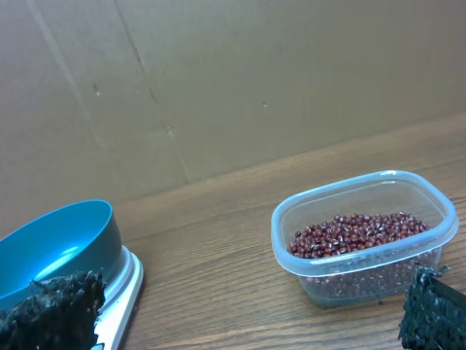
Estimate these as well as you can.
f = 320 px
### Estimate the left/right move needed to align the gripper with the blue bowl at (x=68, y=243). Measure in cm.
I'd say 26.0 cm to the left.

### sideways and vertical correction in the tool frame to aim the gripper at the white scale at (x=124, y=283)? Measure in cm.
It's 15.6 cm to the left and 19.8 cm down.

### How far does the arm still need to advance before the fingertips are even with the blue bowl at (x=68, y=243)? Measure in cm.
I'd say 27.6 cm.

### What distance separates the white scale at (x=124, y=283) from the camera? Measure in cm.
Its depth is about 36.6 cm.

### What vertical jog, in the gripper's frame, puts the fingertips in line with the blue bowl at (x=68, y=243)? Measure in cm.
The up/down move of the end effector in its own frame that lines it up with the blue bowl at (x=68, y=243) is 19.4 cm down.

